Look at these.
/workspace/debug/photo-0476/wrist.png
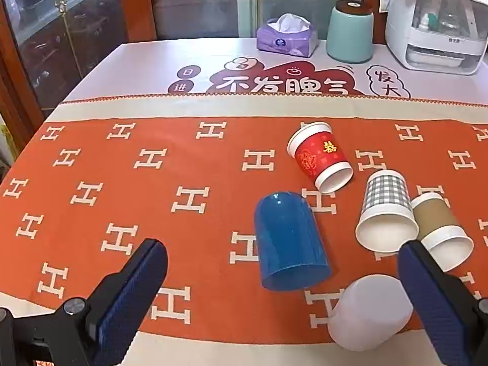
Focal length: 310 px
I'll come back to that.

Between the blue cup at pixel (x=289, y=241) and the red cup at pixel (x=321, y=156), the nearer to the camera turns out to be the blue cup.
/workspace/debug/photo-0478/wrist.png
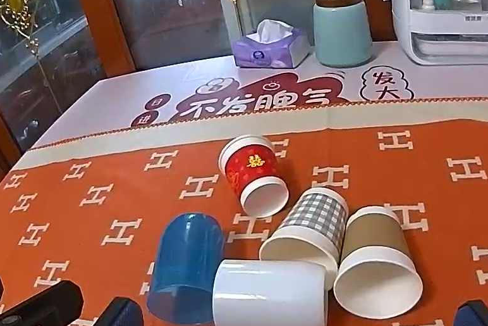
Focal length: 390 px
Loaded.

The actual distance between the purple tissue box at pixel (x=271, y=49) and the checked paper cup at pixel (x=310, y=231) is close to 54.1 centimetres.
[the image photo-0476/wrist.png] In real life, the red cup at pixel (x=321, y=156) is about 10.3 centimetres long.
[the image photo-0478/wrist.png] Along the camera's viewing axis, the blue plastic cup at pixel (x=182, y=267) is 34.0 centimetres out.
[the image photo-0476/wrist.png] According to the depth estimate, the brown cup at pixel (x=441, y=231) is 30.9 centimetres from the camera.
